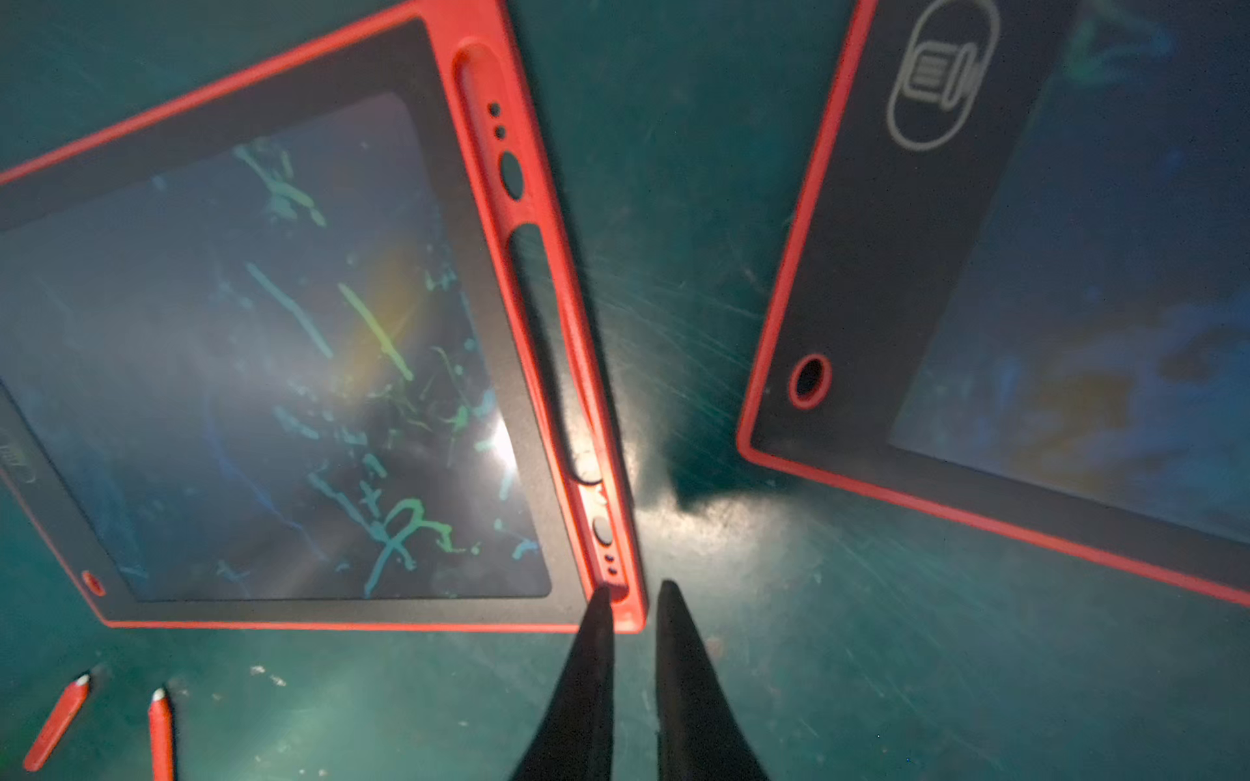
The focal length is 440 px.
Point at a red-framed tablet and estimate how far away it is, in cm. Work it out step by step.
Location: (284, 451)
Edge pixels: (217, 83), (349, 628)
Size in the image = √((349 − 217)² + (628 − 83)²) = 561 px
Actual size ≈ 15.1 cm
Distance = focal length × actual size ÷ size in the image = 440 × 15.1 ÷ 561 = 11.8 cm
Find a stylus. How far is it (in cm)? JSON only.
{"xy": [158, 711], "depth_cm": 18.9}
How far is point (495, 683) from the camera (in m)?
0.14
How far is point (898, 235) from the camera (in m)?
0.08
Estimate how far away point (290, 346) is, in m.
0.12
